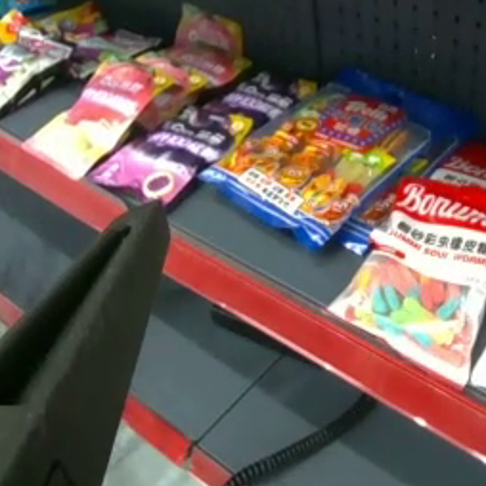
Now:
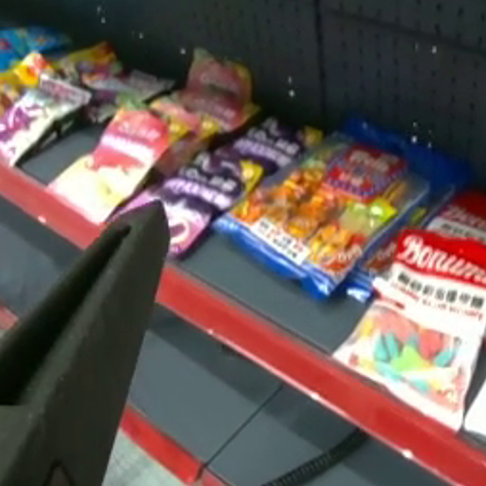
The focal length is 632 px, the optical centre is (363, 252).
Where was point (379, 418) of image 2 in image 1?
[378, 374]
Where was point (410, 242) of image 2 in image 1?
[410, 190]
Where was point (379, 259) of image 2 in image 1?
[377, 209]
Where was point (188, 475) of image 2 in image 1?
[178, 454]
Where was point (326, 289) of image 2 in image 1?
[319, 239]
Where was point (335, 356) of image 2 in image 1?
[331, 310]
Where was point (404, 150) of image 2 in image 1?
[404, 99]
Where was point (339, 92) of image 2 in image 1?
[335, 42]
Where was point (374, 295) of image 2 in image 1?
[372, 246]
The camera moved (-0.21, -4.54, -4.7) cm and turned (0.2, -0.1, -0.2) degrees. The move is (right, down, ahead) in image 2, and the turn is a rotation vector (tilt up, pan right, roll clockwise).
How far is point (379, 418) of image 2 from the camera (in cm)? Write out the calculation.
Same point in image 1: (378, 374)
Lens distortion: small
With the camera's turn undone = (378, 374) rotated by (-0.2, 0.1, 0.2) degrees = (379, 376)
Shift in y = 376 - 418 = -42 px
Pixels from centre = 376 - 252 = 124 px
Depth = (focal length * move down - pixels from centre * move ahead) / shift = (632 * (-4.54) - 124 * (-4.7)) / (-42) = (-2869.28 - (-582.8)) / (-42) = -2286.48 / (-42) = 54.4 cm
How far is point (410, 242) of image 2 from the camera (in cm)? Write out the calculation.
Same point in image 1: (410, 190)
Lens distortion: small
With the camera's turn undone = (410, 190) rotated by (-0.2, 0.1, 0.2) degrees = (411, 192)
Shift in y = 192 - 242 = -50 px
Pixels from centre = 192 - 252 = -60 px
Depth = (focal length * move down - pixels from centre * move ahead) / shift = (632 * (-4.54) - (-60) * (-4.7)) / (-50) = (-2869.28 - 282) / (-50) = -3151.28 / (-50) = 63.0 cm
